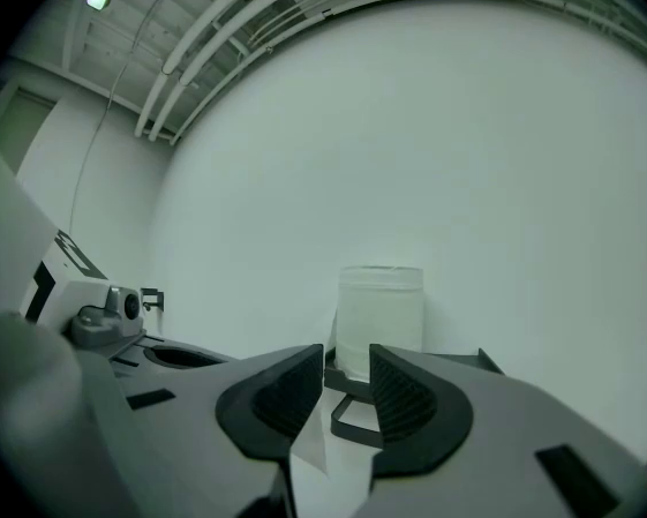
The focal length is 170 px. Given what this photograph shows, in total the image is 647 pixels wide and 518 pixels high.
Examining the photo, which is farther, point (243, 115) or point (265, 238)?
point (243, 115)

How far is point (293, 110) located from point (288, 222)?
36.9 centimetres

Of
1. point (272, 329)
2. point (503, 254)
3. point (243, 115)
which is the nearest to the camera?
point (503, 254)

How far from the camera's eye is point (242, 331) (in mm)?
350

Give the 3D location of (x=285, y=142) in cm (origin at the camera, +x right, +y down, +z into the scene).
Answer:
(-10.1, -29.3, 39.2)

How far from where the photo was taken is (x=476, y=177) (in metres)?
0.18

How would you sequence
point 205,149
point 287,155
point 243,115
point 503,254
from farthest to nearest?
point 205,149 > point 243,115 > point 287,155 > point 503,254

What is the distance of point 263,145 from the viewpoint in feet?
1.45

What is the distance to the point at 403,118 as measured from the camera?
24.7 centimetres

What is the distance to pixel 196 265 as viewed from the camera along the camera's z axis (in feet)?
1.71

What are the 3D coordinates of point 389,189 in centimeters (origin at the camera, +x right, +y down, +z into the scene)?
(9.8, -10.6, 24.2)

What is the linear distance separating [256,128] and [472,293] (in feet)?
2.34

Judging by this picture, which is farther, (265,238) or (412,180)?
(265,238)

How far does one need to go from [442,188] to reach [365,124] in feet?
0.67

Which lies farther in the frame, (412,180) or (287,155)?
(287,155)

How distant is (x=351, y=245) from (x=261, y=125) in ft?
1.79

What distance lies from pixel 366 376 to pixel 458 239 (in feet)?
0.64

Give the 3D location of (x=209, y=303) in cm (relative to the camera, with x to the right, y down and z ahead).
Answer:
(-32.2, 12.4, 44.2)

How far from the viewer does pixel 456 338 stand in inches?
6.55

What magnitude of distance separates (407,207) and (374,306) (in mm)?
163

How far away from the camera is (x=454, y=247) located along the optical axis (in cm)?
18.6

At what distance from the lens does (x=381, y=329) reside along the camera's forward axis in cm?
13.4

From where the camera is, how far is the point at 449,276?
0.18m
